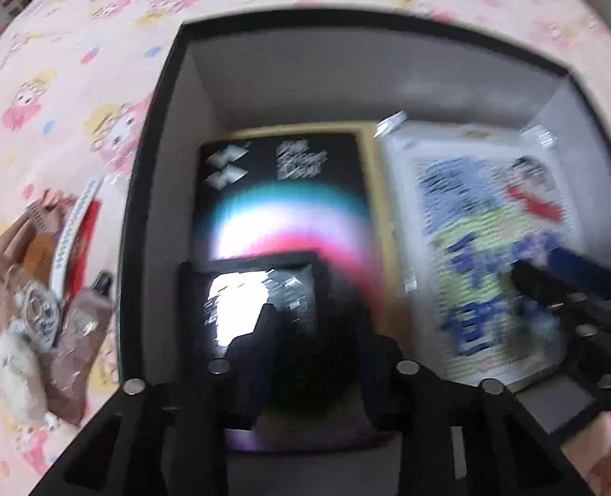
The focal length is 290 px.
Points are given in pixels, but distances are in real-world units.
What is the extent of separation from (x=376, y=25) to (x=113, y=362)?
0.280 m

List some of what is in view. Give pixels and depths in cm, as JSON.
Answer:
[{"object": "black box", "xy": [158, 131], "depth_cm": 10.5}, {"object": "bagged cartoon dot sheet", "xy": [485, 216], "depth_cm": 16.0}, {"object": "small black frame-like case", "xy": [261, 290], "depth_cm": 14.3}]

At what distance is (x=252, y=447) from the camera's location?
125 millimetres

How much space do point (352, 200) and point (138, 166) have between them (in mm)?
111

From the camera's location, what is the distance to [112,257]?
18.1 centimetres

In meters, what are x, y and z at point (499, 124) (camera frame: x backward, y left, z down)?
(-0.205, -0.180, -0.114)

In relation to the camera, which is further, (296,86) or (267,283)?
(296,86)

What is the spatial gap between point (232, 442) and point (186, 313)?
2.95 inches

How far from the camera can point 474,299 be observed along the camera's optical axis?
14.8 cm

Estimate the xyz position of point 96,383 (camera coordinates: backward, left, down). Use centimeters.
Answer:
(-15.7, 15.9, 10.4)

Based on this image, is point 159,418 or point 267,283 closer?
point 159,418

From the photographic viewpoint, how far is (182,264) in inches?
5.26

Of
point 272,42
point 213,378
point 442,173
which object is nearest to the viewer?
point 213,378

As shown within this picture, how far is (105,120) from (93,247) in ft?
0.402

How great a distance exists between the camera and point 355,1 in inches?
9.66

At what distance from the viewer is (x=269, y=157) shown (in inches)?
6.41

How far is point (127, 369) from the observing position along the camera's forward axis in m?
0.077

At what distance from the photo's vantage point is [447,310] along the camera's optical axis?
5.80 inches
